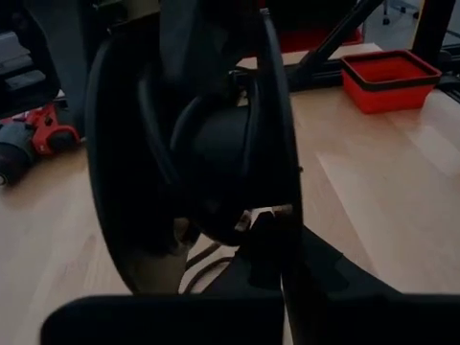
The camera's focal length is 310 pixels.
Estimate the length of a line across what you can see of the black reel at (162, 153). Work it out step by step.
Physical size ≈ 5.4 cm
Opposite edges: (89, 163), (293, 136)
Size in the image = √((293 − 89)² + (163 − 136)²) = 206 px
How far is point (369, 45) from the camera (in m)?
0.648
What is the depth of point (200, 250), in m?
0.297
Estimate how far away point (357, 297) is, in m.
0.049
